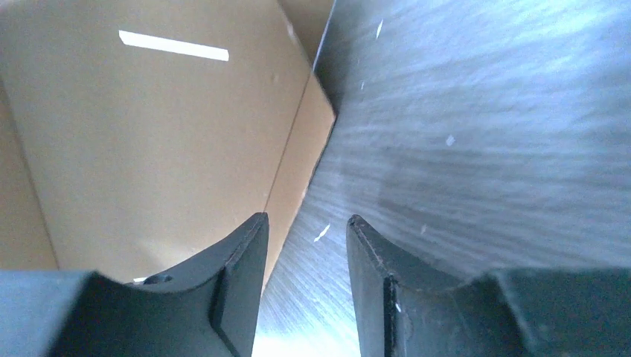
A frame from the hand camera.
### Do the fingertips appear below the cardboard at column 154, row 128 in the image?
yes

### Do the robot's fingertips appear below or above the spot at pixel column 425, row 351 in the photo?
above

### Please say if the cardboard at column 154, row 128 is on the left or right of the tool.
left

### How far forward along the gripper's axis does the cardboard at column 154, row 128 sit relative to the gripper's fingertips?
0.089 metres

